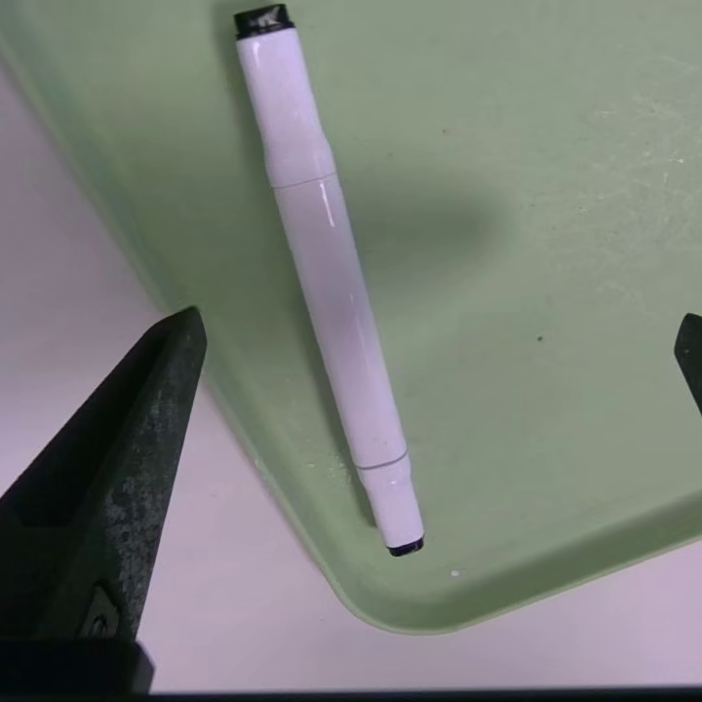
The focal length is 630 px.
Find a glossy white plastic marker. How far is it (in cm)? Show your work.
Pixel: (298, 157)
Endpoints: (303, 288), (361, 273)
Size in the image = √((361 - 303)² + (288 - 273)²) = 60 px
Real size ≈ 1.5 cm
Depth = focal length × real size / size in the image = 630 × 1.5 / 60 = 15.8 cm
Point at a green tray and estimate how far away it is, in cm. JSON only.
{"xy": [627, 164], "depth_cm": 16.5}
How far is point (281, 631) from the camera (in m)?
0.224
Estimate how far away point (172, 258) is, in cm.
16.4
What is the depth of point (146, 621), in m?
0.216
